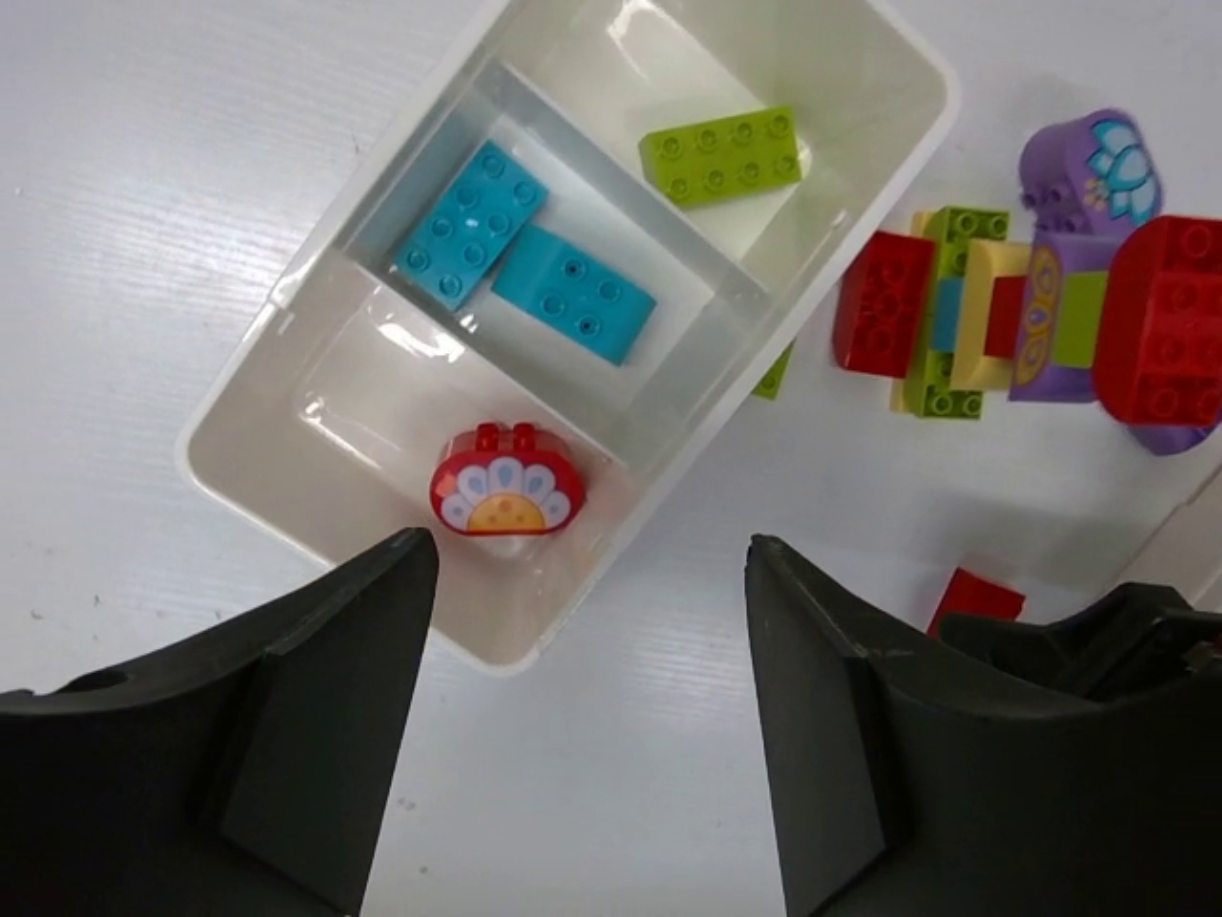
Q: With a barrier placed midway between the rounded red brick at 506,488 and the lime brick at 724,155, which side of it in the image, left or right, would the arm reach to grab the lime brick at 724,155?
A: right
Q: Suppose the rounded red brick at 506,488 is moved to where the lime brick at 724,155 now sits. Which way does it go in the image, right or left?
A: right
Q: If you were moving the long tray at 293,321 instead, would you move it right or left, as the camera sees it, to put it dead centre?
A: right
